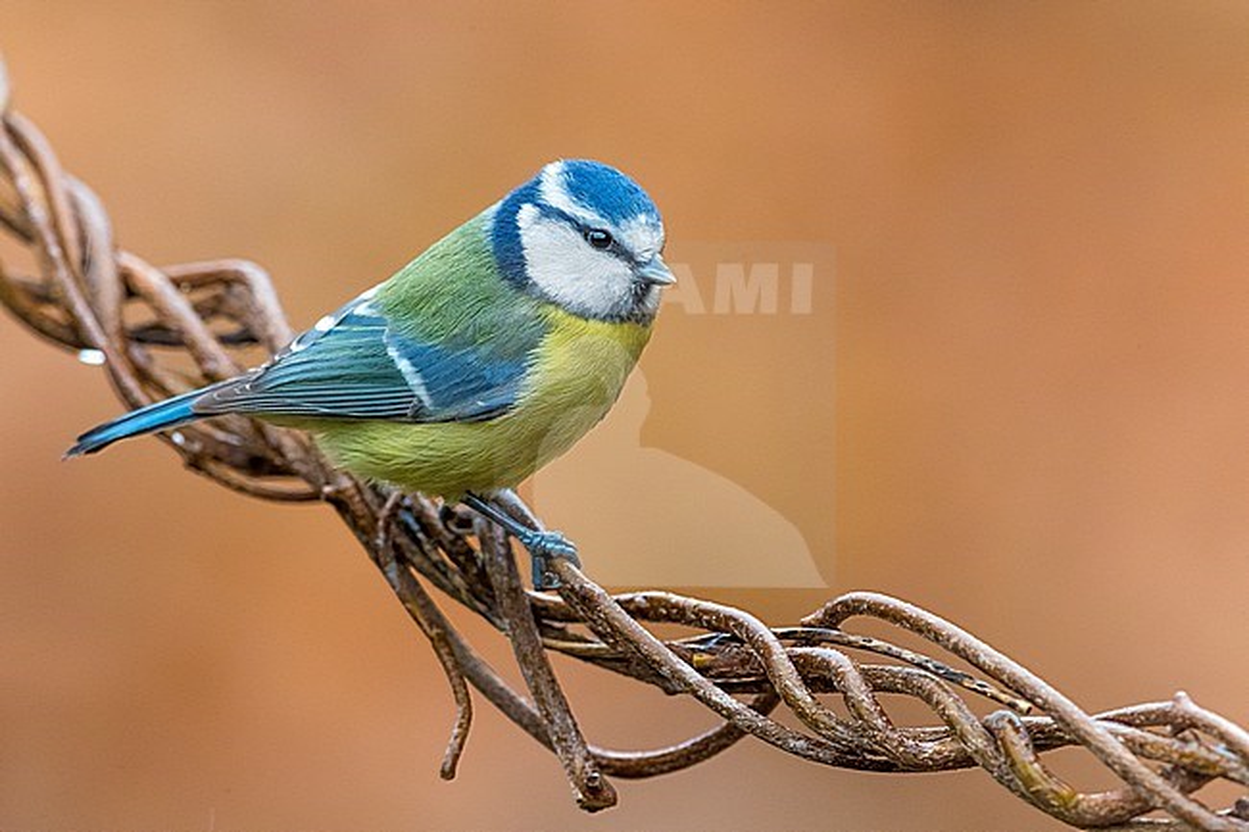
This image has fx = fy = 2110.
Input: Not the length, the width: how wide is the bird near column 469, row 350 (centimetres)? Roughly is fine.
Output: I'd say 6 centimetres.
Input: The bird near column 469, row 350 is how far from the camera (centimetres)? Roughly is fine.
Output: About 36 centimetres from the camera.
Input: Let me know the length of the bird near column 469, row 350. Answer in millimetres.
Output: I'd put the bird near column 469, row 350 at 105 millimetres.
